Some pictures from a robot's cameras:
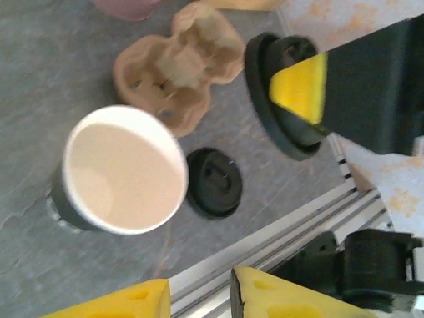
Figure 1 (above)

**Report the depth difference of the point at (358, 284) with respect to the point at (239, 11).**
-21.4 centimetres

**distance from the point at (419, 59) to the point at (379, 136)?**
3.6 centimetres

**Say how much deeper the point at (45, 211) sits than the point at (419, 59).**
12.9 centimetres

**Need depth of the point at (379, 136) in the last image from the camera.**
15.3 centimetres

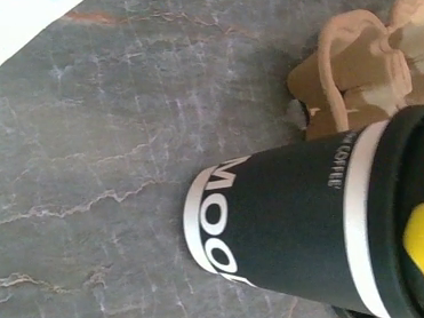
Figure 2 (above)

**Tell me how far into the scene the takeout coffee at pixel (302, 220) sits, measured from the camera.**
16.9 centimetres

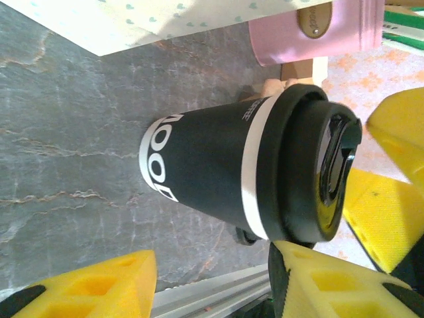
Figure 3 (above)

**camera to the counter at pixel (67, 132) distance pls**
14.2 centimetres

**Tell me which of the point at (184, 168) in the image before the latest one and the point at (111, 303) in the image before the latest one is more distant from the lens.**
the point at (184, 168) in the image before the latest one

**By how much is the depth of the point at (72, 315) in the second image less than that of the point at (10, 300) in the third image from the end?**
5.5 centimetres

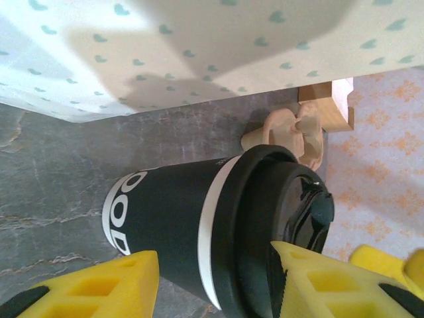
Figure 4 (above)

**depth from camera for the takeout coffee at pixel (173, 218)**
11.7 centimetres

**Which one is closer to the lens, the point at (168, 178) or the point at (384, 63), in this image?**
the point at (384, 63)

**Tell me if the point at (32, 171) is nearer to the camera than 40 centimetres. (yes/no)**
yes

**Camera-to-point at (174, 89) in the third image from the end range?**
24.5 centimetres

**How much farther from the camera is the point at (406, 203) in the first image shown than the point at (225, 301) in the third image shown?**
32.2 centimetres

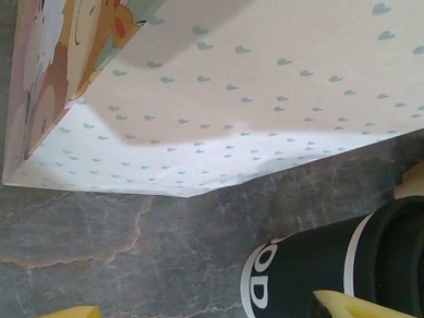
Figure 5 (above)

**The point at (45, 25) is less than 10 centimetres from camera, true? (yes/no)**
no

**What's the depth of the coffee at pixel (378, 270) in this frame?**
18.2 centimetres

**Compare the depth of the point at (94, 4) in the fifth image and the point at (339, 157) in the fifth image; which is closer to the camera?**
the point at (94, 4) in the fifth image

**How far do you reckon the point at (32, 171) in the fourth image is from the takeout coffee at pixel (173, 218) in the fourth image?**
8.8 centimetres

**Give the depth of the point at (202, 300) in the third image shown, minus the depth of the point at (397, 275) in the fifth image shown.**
8.9 centimetres

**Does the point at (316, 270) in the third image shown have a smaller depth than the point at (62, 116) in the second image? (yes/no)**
yes

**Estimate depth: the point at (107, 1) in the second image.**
22.4 centimetres

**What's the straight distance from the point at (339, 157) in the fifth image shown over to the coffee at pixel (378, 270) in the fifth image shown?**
18.2 centimetres

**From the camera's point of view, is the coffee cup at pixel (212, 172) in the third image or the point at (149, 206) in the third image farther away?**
the point at (149, 206) in the third image

